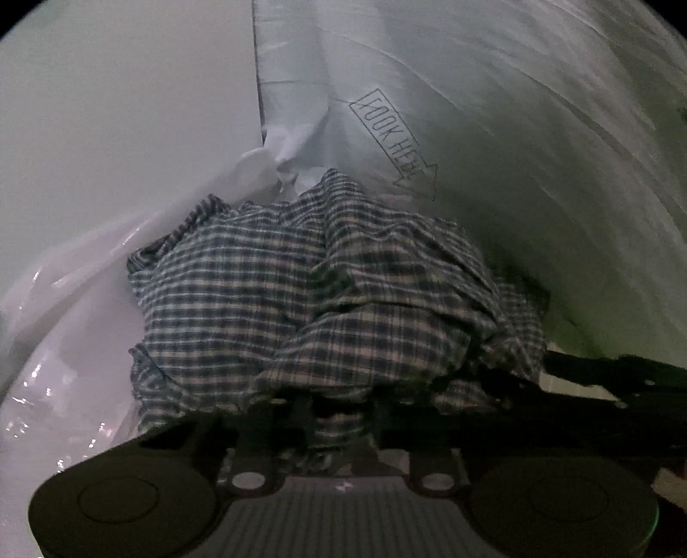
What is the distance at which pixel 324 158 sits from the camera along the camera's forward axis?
34.2cm

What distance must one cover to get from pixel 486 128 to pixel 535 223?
96mm

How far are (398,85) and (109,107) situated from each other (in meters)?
0.270

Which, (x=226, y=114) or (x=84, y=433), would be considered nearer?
(x=84, y=433)

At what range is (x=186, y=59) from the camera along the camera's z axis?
220 millimetres

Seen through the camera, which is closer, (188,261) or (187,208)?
(188,261)

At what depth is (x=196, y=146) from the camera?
0.919 ft

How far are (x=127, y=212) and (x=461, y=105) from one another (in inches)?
12.58

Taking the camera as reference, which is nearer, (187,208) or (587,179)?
(587,179)

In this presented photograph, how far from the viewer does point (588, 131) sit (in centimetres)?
16.0

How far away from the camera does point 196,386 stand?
174 millimetres

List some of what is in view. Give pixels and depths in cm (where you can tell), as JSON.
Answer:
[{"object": "crumpled blue-and-white plaid shirt", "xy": [301, 292]}, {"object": "smooth white panel", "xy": [107, 129], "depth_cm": 19.4}, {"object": "big white sheet", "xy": [515, 150], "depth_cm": 21.5}]

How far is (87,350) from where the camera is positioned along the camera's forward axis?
0.200 meters

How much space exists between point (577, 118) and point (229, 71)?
347 millimetres

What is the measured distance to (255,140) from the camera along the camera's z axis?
0.333 meters

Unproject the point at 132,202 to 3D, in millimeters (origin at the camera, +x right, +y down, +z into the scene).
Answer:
(-202, -101, 245)

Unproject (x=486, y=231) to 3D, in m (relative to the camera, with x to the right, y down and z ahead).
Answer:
(0.142, -0.075, 0.286)

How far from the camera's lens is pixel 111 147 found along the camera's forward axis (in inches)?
8.07
